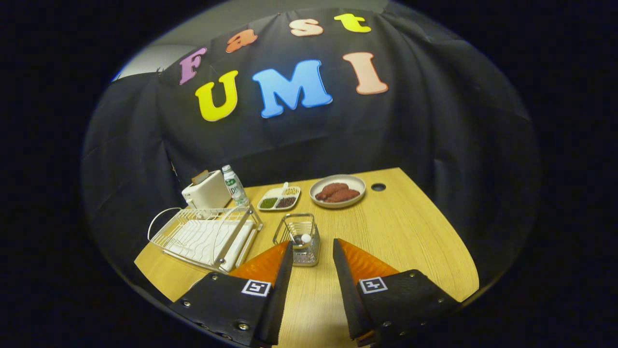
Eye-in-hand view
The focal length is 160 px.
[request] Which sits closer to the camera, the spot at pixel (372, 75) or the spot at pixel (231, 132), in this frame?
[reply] the spot at pixel (372, 75)
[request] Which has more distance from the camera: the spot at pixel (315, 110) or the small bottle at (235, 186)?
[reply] the spot at pixel (315, 110)
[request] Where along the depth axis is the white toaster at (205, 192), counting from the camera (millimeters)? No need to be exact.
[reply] 502 mm
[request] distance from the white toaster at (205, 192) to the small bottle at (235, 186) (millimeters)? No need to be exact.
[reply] 128 mm
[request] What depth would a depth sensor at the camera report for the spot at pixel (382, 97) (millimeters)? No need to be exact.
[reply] 584 mm
